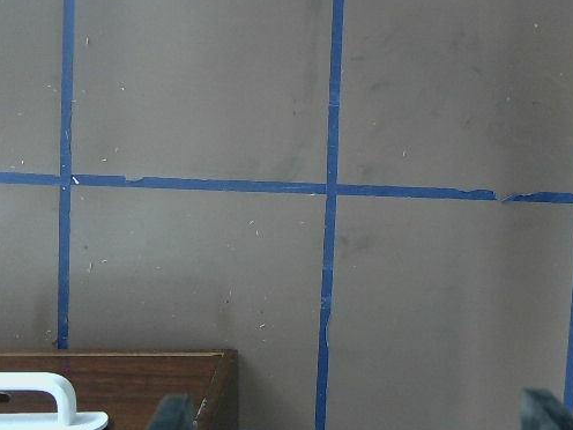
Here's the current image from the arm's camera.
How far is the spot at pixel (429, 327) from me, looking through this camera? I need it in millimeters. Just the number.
502
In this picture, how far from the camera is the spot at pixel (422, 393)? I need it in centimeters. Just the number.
50.6
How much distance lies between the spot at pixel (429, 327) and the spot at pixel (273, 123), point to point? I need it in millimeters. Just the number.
241
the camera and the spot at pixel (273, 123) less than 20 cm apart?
no
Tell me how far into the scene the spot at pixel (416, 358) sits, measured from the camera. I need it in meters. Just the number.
0.504
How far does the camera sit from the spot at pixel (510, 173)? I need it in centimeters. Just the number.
49.0
